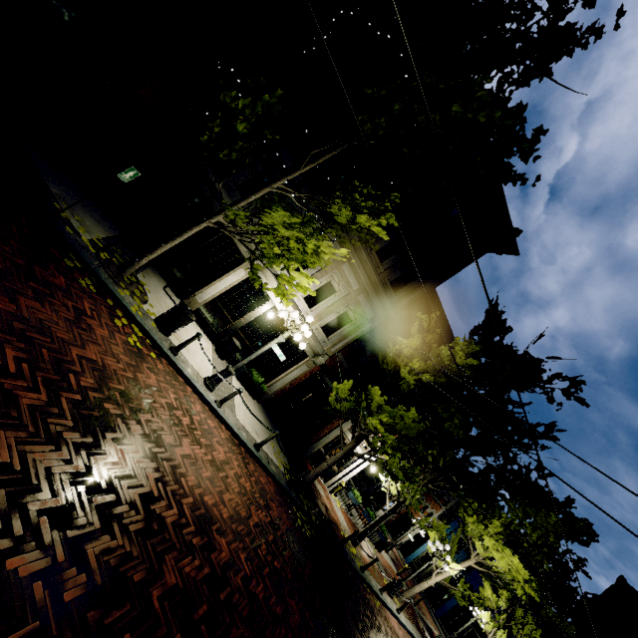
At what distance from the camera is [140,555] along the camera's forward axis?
387cm

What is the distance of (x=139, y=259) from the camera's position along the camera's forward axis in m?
8.33

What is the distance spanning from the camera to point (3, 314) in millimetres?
4164

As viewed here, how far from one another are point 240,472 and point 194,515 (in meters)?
2.92

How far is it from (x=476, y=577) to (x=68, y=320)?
3945 cm

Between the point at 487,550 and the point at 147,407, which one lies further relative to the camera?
the point at 487,550

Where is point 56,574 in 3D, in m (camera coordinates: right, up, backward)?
(-2.40, -2.34, -2.92)

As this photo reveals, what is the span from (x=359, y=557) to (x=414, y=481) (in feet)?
20.5

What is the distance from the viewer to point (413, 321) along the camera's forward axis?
52.0ft

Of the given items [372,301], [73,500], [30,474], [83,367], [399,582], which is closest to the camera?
[30,474]

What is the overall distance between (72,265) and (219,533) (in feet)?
19.7

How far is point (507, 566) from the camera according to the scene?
14.9 m

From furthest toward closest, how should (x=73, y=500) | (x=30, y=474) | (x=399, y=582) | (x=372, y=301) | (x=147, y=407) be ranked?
(x=399, y=582)
(x=372, y=301)
(x=147, y=407)
(x=73, y=500)
(x=30, y=474)

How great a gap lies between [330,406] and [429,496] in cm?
3057

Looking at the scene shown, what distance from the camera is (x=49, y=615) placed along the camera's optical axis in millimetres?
2688

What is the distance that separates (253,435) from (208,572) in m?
5.83

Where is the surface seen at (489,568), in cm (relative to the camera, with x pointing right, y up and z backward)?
(903, -1319, -1684)

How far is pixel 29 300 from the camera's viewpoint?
4777 mm

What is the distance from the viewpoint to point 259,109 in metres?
6.36

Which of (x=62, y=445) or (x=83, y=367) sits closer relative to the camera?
(x=62, y=445)

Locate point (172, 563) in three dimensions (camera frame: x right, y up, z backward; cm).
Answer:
(-195, -327, -427)

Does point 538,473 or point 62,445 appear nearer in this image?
point 62,445

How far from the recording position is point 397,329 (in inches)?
627
